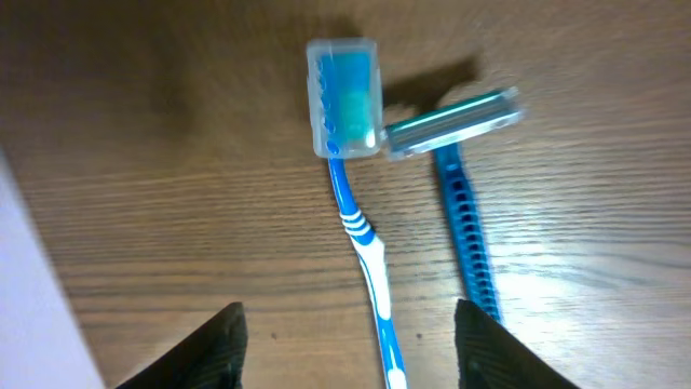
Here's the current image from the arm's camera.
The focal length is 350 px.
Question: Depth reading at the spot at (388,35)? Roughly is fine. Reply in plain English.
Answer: The spot at (388,35) sits about 12 cm away.

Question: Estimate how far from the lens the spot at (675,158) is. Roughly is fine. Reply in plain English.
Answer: About 13 cm from the camera.

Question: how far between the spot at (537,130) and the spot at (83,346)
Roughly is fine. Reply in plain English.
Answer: Around 23 cm, point to point.

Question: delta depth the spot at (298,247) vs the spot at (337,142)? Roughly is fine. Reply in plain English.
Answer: Roughly 4 cm.

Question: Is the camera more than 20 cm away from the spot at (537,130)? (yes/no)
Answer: No.

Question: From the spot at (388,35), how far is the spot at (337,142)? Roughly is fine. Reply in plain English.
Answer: It's about 4 cm.

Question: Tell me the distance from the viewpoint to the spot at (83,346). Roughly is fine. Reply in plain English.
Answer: Roughly 18 cm.

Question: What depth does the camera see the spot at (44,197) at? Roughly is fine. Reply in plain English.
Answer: Somewhere near 15 cm.

